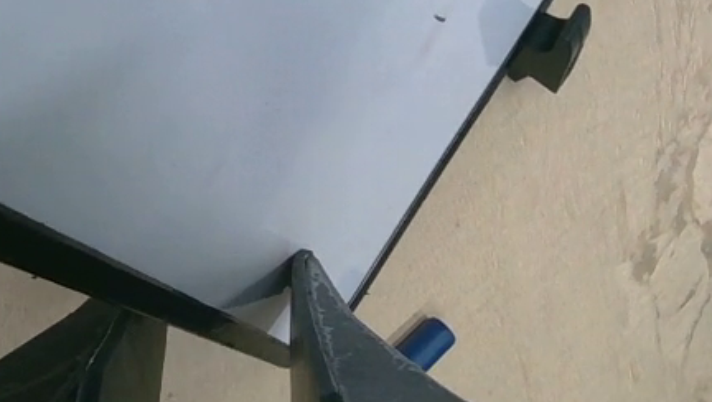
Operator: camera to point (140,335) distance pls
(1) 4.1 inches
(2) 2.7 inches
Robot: 1
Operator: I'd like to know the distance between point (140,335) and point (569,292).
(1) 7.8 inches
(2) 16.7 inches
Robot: 1
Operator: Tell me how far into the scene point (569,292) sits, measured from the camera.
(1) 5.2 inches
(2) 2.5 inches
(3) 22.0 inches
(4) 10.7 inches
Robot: 4
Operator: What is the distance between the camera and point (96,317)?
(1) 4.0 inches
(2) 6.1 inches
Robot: 1
